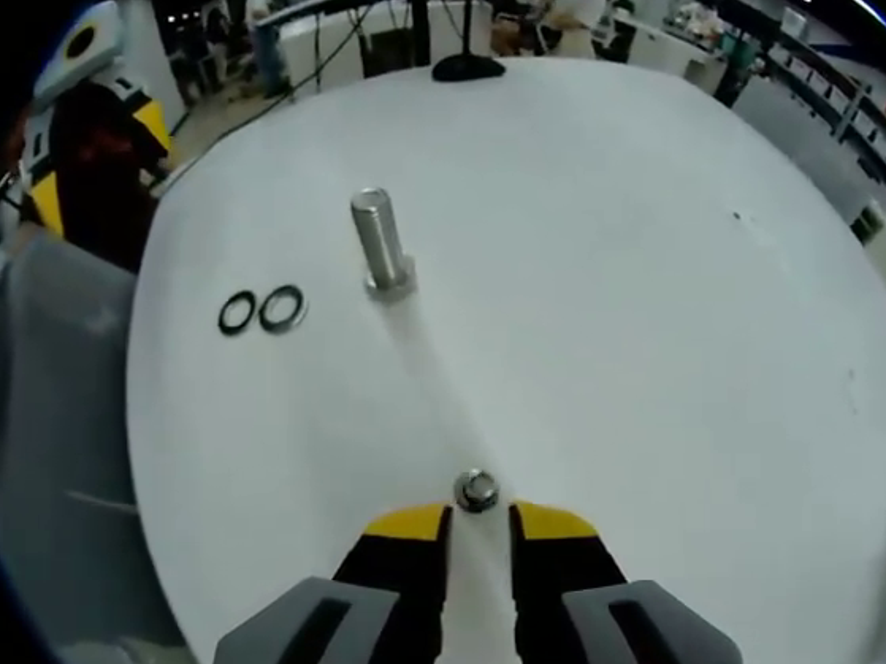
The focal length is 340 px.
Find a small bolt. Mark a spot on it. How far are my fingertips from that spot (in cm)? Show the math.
Where the fingertips would meet: at (477, 511), depth ≈ 12.5 cm
Small bolt: at (477, 490), depth ≈ 14.5 cm
Forward = object depth - fingertip depth = 14.5 - 12.5 = 2.0 cm
Right of the fingertips ≈ 0.1 cm
Down from the fingertips ≈ -0.1 cm
Total distance = √(forward² + right² + down²) = √(2.0² + 0.1² + (-0.1)²) = 2.0 cm
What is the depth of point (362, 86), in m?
0.360
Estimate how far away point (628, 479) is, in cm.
15.2
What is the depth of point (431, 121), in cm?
29.4
